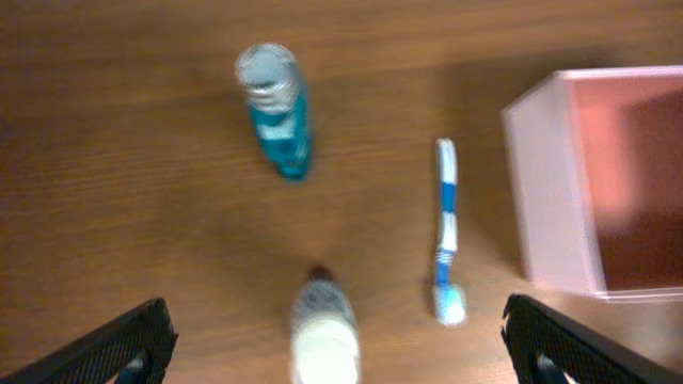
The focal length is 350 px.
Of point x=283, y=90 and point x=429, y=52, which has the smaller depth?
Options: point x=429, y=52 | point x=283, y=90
point x=283, y=90
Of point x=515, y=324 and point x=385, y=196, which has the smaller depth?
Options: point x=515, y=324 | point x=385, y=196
point x=515, y=324
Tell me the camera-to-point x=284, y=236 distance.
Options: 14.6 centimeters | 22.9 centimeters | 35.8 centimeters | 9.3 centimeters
35.8 centimeters
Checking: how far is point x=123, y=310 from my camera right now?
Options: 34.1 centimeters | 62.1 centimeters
34.1 centimeters
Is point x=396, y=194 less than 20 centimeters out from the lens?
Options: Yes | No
No
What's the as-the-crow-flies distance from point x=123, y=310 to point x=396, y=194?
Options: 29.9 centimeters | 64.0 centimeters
29.9 centimeters
